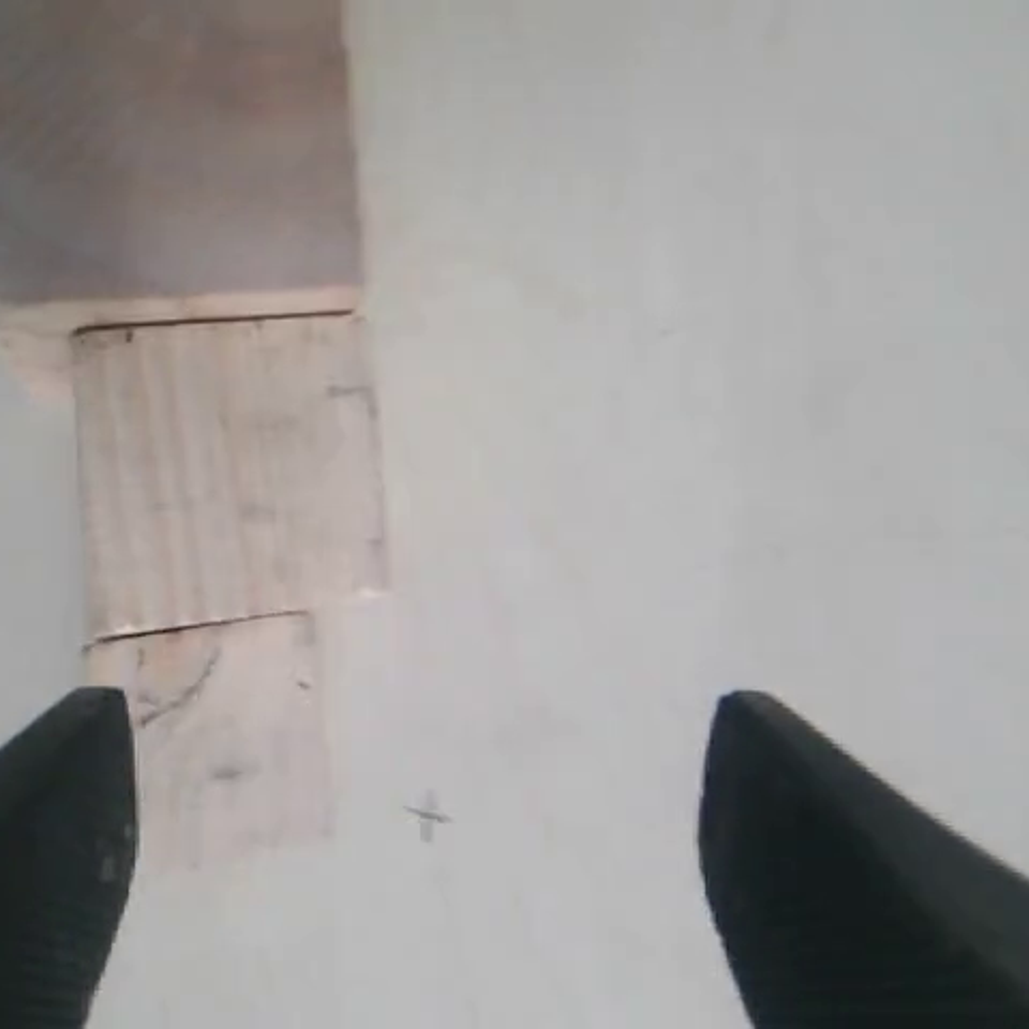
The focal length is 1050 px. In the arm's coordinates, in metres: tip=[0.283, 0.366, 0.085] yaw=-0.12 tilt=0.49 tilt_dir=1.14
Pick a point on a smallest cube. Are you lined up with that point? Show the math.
Smallest cube: at (232, 736)
Where the gripper would land: (321, 675)
Error right in the picture ≈ -0.019 m
Error up in the picture ≈ -0.005 m
Picture right, in the arm's axes = (cos(yaw), sin(yaw)) = (cos(-0.12), sin(-0.12)) = (0.993, -0.120)
Picture up, in the arm's axes = (-sin(yaw), cos(yaw)) = (0.120, 0.993)
Move = error right · picture right + error up · picture up = -0.019 · (0.993, -0.120) + (-0.005) · (0.120, 0.993) = (-0.019, -0.003) m
Goal = tip + move = (0.283, 0.366) + (-0.019, -0.003) = (0.264, 0.363) m
Distance to move = √((-0.019)² + (-0.003)²) = 0.019 m
Lined up (within 0.02 m)? 0.019 < 0.02, so yes
